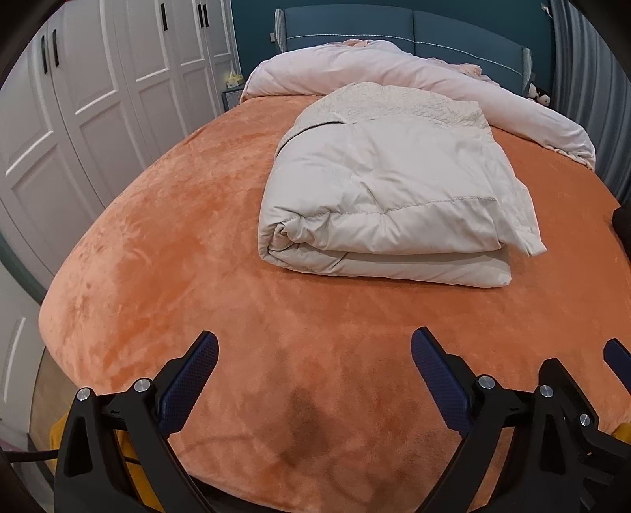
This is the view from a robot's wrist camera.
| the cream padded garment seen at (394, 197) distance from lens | 16.9 centimetres |
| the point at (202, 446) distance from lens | 13.0 centimetres |
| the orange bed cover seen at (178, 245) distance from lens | 27.1 centimetres |
